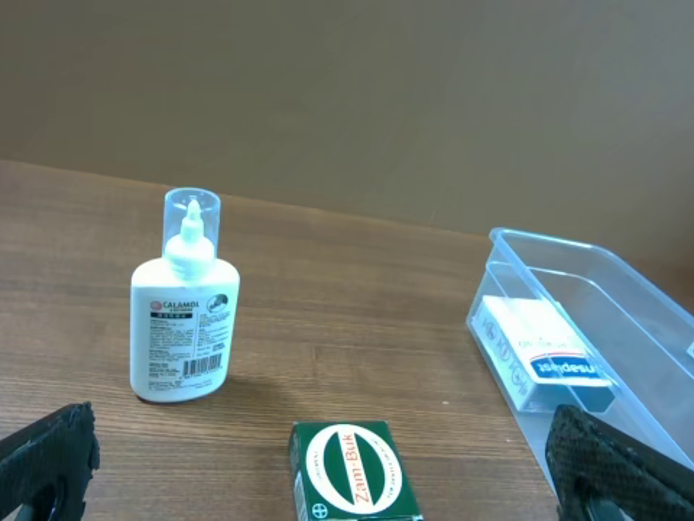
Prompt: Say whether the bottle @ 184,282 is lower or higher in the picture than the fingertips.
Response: higher

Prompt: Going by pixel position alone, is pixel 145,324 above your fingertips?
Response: yes

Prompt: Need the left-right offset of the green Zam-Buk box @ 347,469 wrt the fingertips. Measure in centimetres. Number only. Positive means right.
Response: +1.4

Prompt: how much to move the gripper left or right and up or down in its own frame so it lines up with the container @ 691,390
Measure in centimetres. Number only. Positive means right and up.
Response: [+28.0, -17.1]

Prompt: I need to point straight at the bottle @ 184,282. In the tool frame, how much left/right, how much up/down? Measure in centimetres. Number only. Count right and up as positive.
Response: [-7.8, -5.4]

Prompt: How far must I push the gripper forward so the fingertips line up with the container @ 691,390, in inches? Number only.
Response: 8.1

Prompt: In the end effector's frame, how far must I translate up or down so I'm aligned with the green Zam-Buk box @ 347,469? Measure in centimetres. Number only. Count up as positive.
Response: -14.8

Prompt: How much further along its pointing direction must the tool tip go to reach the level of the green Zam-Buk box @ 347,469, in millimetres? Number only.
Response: 114

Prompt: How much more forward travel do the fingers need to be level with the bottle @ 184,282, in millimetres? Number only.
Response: 159

